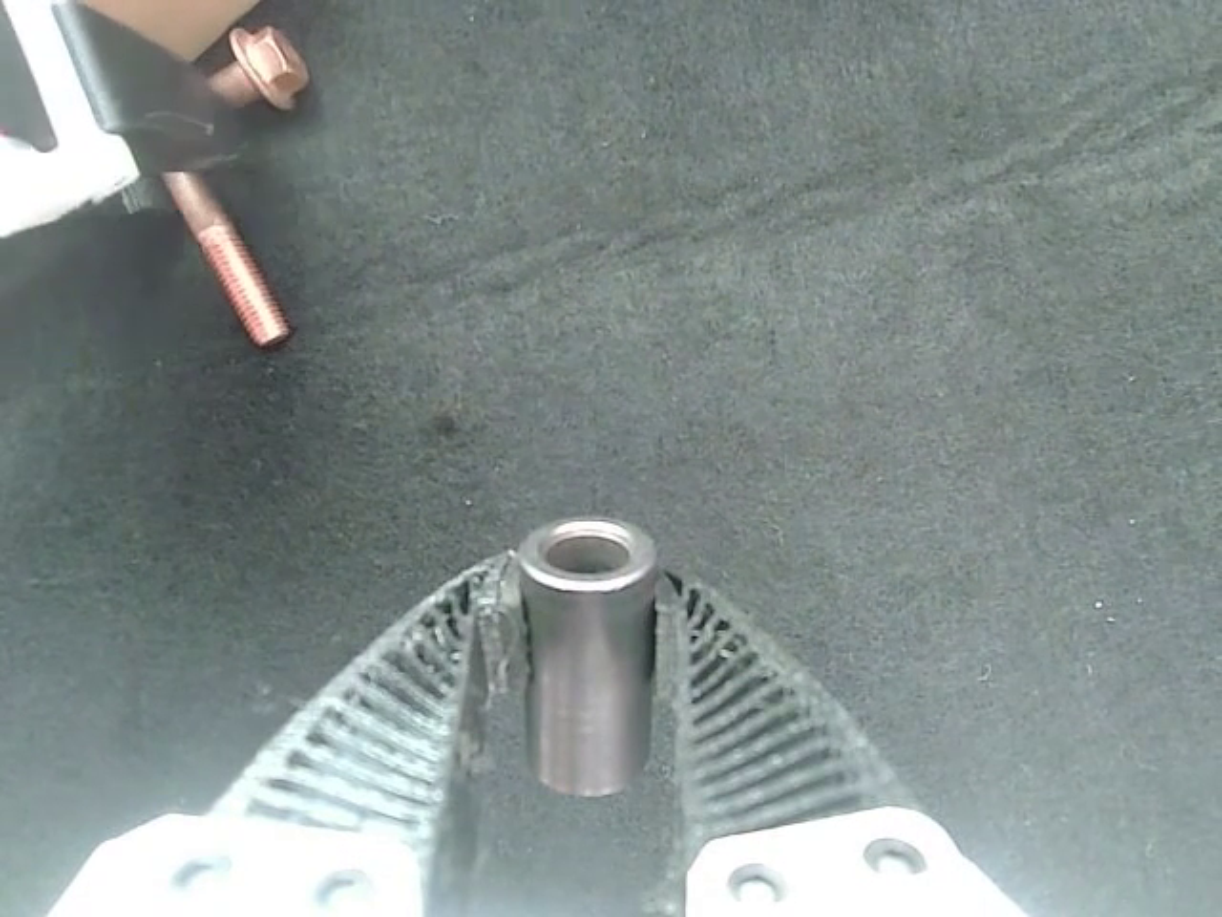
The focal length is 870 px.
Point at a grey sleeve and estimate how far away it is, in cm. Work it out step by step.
Pixel: (583, 660)
Opposite edges: (588, 518), (588, 795)
Size in the image = 795 - 518 = 277 px
Real size ≈ 4.1 cm
Depth = focal length * real size / size in the image = 870 * 4.1 / 277 = 12.9 cm
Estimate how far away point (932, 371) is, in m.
0.201
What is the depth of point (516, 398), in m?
0.218
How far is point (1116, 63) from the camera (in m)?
0.199
